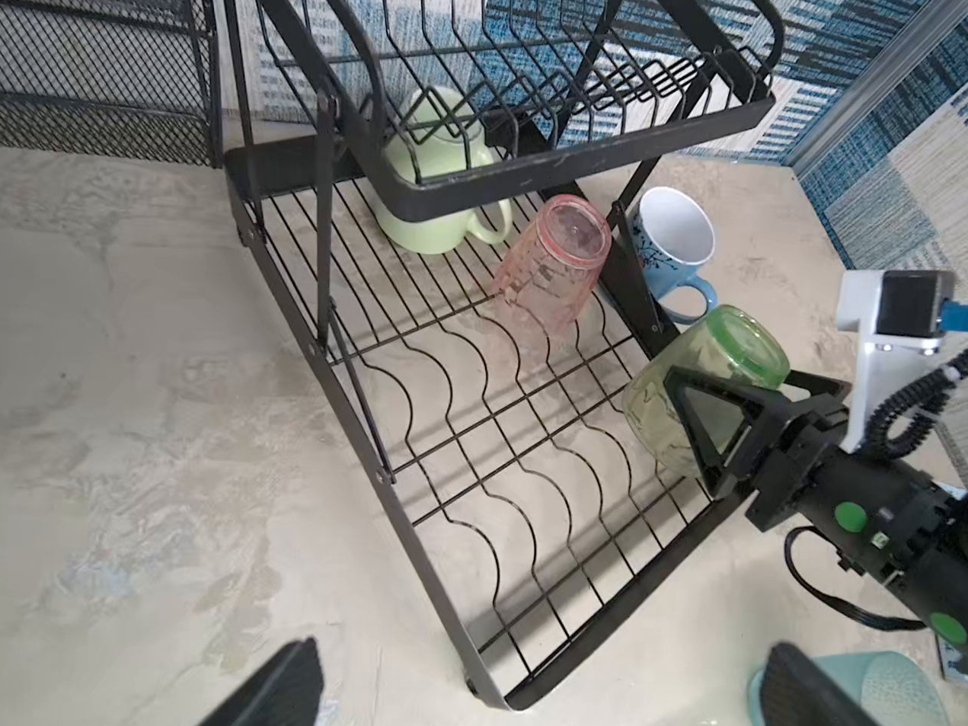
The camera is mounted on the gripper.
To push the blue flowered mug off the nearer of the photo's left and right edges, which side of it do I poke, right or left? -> left
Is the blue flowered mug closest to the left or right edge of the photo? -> right
